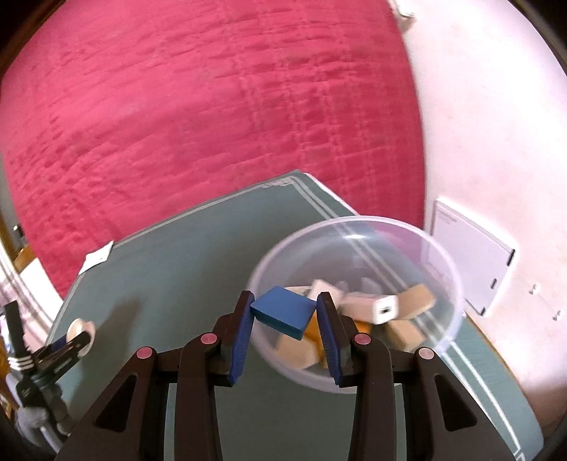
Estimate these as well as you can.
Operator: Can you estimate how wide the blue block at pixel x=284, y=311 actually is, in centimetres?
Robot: 3.0 cm
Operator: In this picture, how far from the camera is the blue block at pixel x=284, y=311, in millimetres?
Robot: 110 mm
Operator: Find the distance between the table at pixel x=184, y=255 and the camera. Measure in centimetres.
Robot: 38.6 cm
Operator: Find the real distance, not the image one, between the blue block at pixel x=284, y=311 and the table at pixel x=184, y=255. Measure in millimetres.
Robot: 334 mm
